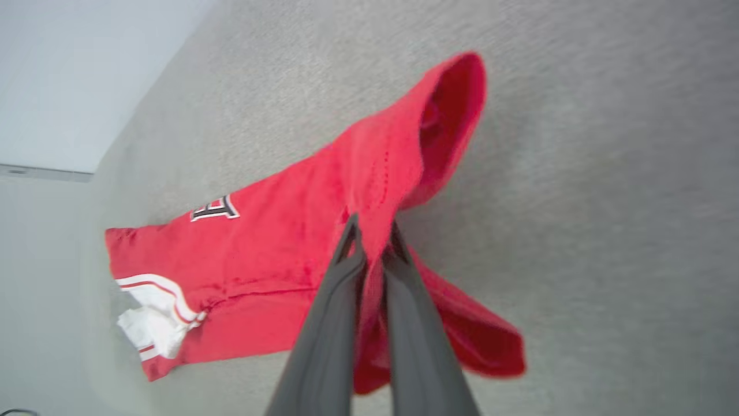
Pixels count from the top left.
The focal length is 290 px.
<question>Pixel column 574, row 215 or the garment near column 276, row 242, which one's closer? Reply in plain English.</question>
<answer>Pretty sure it's pixel column 574, row 215.</answer>
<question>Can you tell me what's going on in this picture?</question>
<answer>A dark gripper is pinching a piece of red fabric with white striped trim and a letter-like patch, which is lying on a grey surface.</answer>
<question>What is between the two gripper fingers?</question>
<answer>A fold of red fabric</answer>
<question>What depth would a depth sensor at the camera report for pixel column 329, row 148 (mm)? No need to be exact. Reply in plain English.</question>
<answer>It's about 198 millimeters away.</answer>
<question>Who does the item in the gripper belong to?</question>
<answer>I can't tell who owns it from the photo.</answer>
